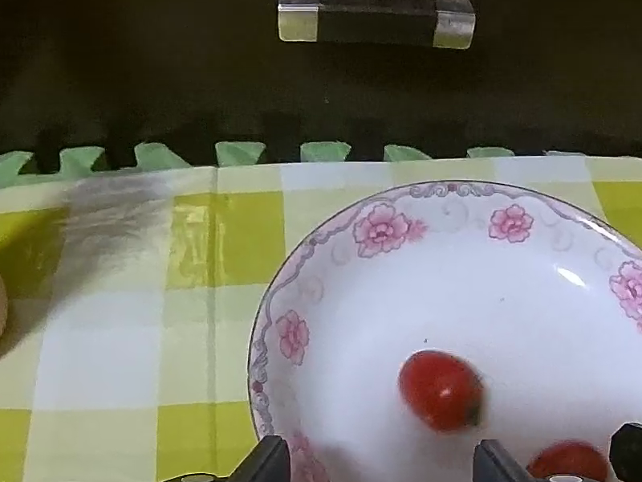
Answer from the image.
the small red tomato at pixel <442, 389>_width (inches):
1.4
range to the small red tomato at pixel <442, 389> (inches):
8.5
the white plate at pixel <580, 338> depth from viewpoint (inches):
9.8
